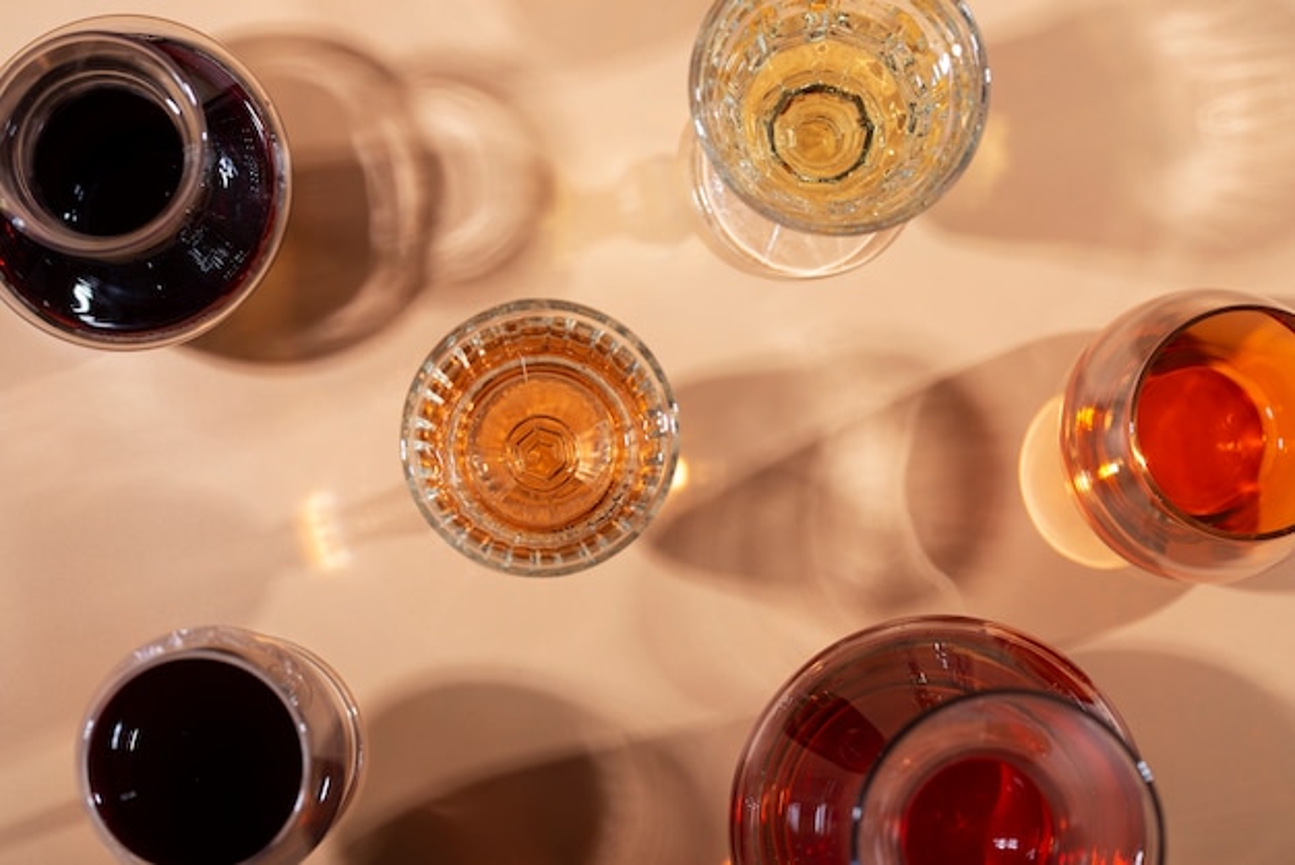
The camera sees the textured cut glass tumbler at [540, 437] at a depth of 62 centimetres.
The camera sees the glass base at [770, 234] at a depth of 62 centimetres.
Point [348, 317] appears at a camera distance of 62 centimetres.
